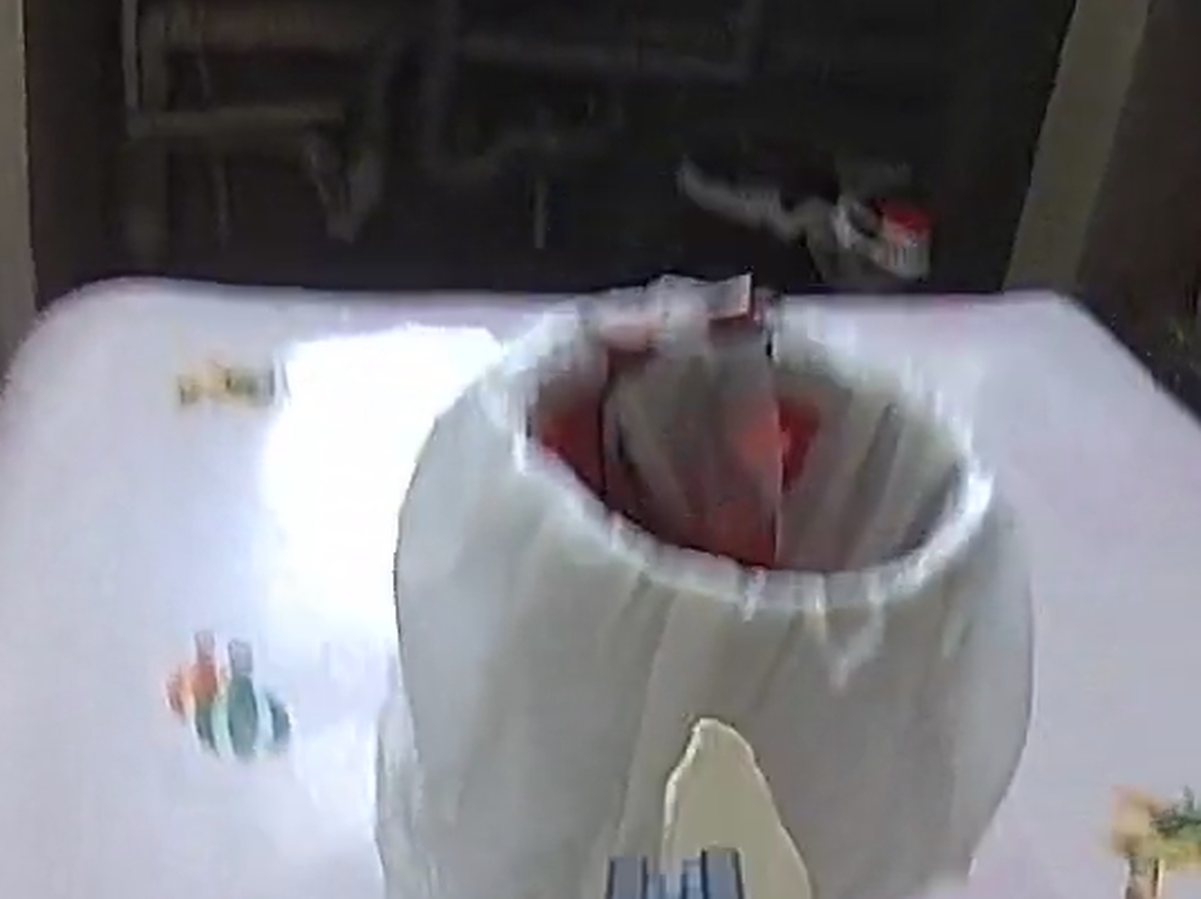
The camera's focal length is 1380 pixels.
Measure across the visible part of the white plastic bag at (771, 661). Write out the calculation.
Real span ≈ 13.1 cm
Endpoints: (400, 631), (1030, 682)
Span in the image = √((1030 − 400)² + (682 − 631)²) = 632 px
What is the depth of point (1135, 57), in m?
1.039
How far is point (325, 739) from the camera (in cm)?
42.0
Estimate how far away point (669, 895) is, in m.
0.118
